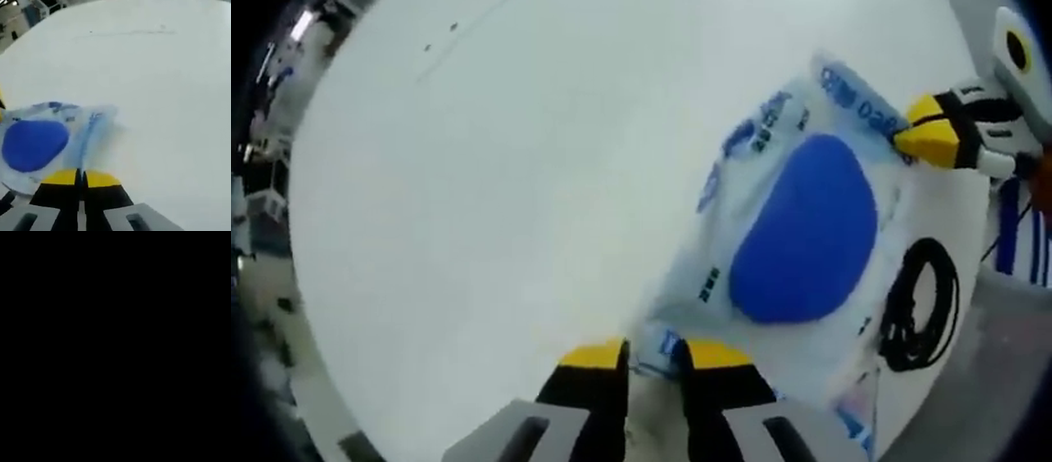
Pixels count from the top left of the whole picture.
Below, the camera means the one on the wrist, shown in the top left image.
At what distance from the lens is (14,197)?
11.5 cm

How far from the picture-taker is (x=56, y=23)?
0.54 m

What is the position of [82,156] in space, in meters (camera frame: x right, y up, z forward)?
(-0.030, -0.039, 0.134)

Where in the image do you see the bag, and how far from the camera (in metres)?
(63, 129), 0.159 metres

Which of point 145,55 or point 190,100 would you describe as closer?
point 190,100

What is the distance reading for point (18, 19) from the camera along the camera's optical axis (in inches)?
112.34

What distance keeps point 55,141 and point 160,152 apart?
111mm

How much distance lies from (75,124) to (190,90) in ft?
0.51

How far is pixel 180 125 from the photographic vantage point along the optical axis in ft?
0.51

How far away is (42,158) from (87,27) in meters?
0.42

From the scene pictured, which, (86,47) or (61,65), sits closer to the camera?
(61,65)

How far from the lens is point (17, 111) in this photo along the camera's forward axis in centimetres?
19.5

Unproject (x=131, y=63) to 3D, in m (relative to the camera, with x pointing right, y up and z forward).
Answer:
(0.030, 0.087, 0.237)

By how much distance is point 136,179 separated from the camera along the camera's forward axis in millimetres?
130

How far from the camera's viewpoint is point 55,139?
5.96 inches

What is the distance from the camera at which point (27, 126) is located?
0.17 metres

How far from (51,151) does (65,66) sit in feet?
0.63

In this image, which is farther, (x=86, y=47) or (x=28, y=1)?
(x=28, y=1)
